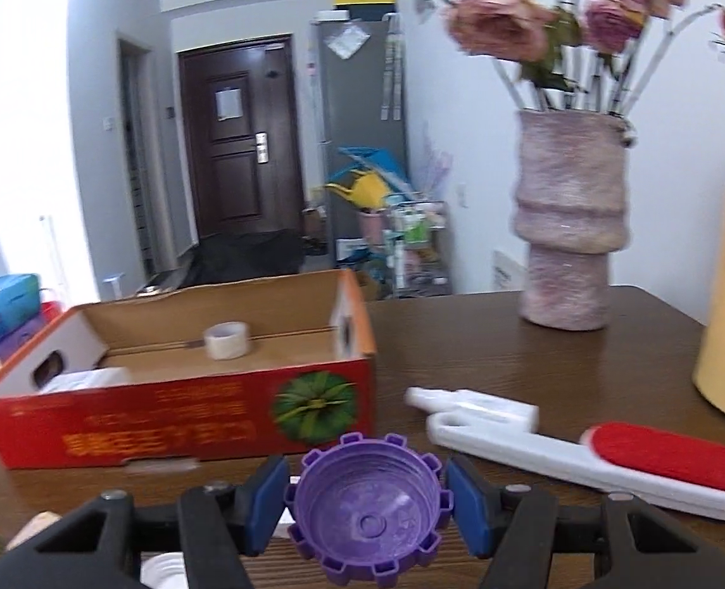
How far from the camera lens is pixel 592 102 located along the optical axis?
1.330 ft

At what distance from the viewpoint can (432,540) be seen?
0.116 metres

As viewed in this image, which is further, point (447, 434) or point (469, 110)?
point (469, 110)

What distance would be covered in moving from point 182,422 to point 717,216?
27.02 inches

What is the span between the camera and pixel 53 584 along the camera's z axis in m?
0.047

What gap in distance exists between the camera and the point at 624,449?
0.250 meters

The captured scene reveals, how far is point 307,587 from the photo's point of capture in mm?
206

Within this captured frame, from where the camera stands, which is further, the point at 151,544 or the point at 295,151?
the point at 295,151

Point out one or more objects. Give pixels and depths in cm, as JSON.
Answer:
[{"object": "purple notched cap", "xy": [367, 515], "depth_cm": 13.0}, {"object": "pink vase", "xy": [570, 227], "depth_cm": 44.5}]

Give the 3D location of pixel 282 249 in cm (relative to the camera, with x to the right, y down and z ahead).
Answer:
(-29.2, -16.5, 170.3)

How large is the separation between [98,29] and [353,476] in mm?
3523

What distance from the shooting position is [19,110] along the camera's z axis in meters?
2.138

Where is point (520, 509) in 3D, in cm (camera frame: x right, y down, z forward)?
(3.1, 4.1, 8.1)

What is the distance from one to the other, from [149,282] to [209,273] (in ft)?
6.771

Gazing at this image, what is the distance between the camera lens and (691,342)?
44.5 cm

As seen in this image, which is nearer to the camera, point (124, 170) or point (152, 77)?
point (124, 170)

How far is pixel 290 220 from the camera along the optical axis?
15.460ft

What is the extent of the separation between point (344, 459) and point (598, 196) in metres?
0.405
